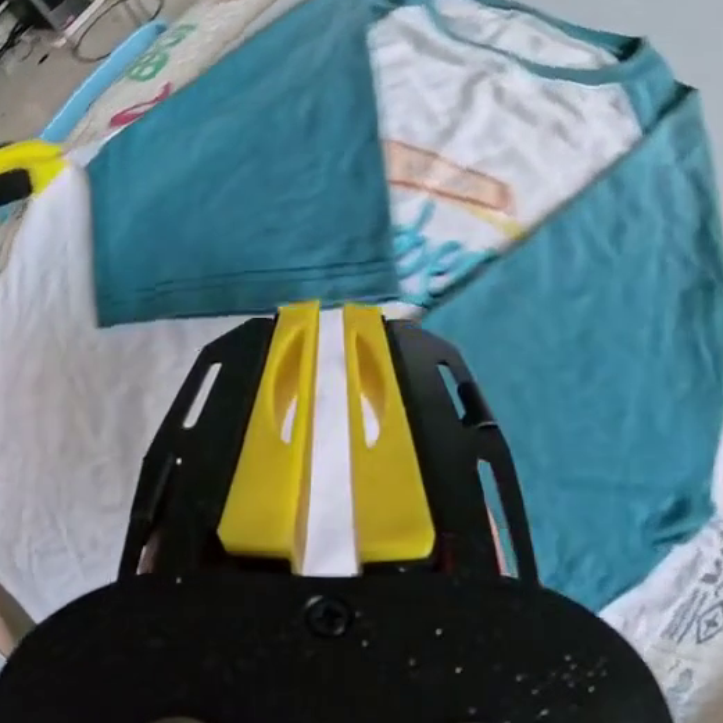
Determine whether point <68, 11> is located at a distance greater than 20 inches from the camera. Answer yes or no.
=> yes
What is the true 3D distance from point <314, 145> to point <0, 446>, in inches? Say it as you would aloud.
=> fourteen inches
Point <104, 369> vs point <276, 619>: is the first one nearer the camera? Answer yes or no.
=> no
